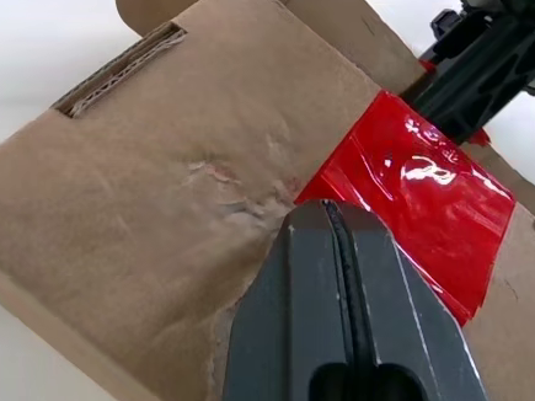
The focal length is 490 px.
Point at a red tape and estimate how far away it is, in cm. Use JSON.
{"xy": [396, 167], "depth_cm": 12.1}
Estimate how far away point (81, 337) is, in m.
0.08
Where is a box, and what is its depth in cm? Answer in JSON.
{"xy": [119, 223], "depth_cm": 9.3}
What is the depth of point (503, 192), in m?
0.13
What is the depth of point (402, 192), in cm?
11.8
